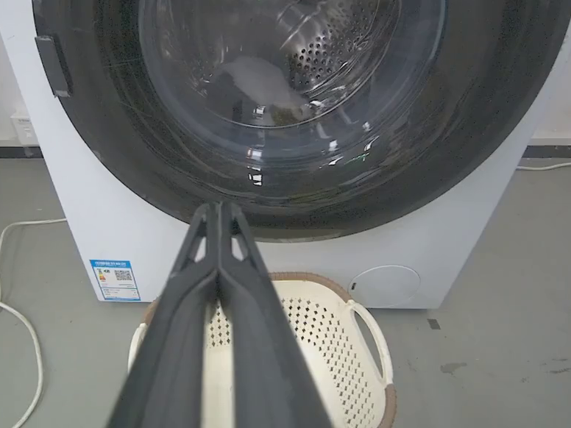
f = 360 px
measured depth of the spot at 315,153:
46.3 cm
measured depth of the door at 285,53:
41.8 cm
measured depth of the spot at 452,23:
35.1 cm
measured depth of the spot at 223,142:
45.6 cm
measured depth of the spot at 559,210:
97.4 cm
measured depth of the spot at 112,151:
39.2 cm
